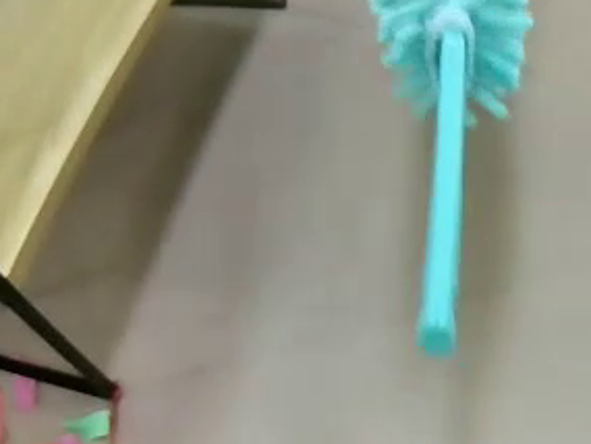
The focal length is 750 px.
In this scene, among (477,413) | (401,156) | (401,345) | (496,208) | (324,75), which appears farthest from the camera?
(324,75)

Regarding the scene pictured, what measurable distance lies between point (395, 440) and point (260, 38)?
1.306 ft

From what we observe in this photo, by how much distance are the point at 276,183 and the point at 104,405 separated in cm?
21.6

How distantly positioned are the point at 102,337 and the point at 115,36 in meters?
0.22

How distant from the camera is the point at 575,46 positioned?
626mm

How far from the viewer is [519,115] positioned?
59.3 centimetres

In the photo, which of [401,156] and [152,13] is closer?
[152,13]

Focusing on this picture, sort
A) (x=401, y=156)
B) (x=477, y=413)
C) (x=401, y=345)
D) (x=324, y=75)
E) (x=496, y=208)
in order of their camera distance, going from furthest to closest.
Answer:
(x=324, y=75) → (x=401, y=156) → (x=496, y=208) → (x=401, y=345) → (x=477, y=413)

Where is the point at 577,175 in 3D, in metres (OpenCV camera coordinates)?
(0.216, -0.039, 0.553)

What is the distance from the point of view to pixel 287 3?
2.347 feet

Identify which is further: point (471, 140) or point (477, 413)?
point (471, 140)

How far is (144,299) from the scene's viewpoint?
22.06 inches

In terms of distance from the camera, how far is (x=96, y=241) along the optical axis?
1.967 ft

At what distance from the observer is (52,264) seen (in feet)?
1.95

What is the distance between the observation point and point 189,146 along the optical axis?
0.64m

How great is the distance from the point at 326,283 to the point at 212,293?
0.278ft

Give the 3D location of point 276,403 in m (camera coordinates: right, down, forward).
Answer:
(-0.013, 0.121, 0.496)

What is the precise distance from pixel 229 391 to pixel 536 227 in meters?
0.25

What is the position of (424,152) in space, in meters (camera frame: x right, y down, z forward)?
(0.101, -0.056, 0.588)

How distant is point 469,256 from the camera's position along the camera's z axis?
20.87 inches

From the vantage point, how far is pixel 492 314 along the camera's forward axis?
50.3 cm

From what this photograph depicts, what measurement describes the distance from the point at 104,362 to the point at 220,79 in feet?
0.91
